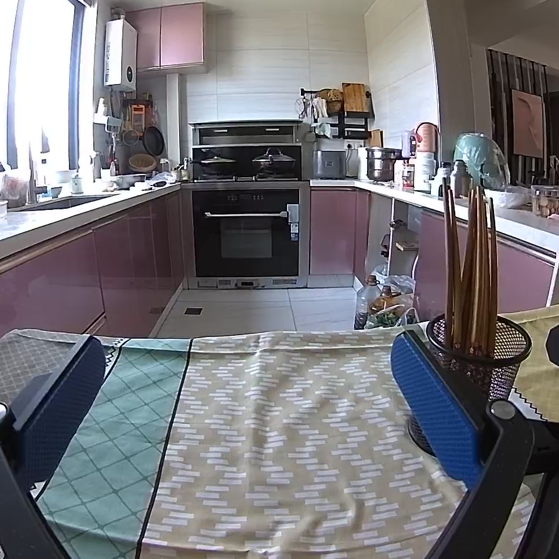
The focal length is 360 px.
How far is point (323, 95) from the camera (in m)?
2.814
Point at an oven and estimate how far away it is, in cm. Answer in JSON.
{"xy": [249, 227], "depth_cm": 255.3}
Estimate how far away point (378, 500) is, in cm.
18.5
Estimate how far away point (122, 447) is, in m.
0.242
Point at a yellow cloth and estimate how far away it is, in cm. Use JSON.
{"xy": [536, 387], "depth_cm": 26.1}
